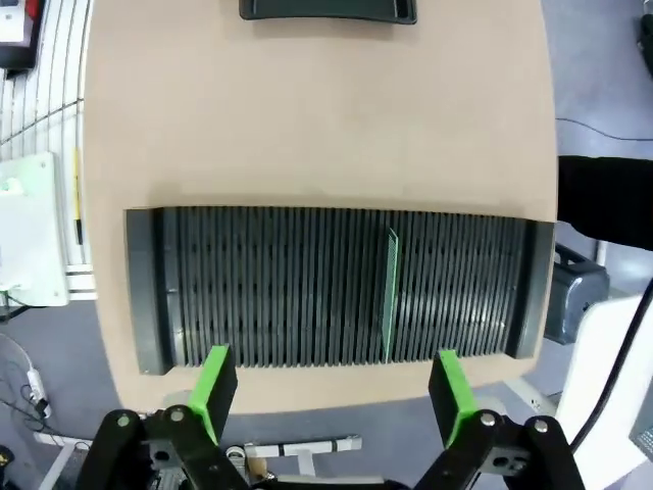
Looking through the camera, the rack at (256, 287) is about 14.9 in away.
In the real scene, the rack at (256, 287) and the thin edge-on strip at (393, 296) are separated by 5.7 in, point to point.
The thin edge-on strip at (393, 296) is at a depth of 15.2 in.
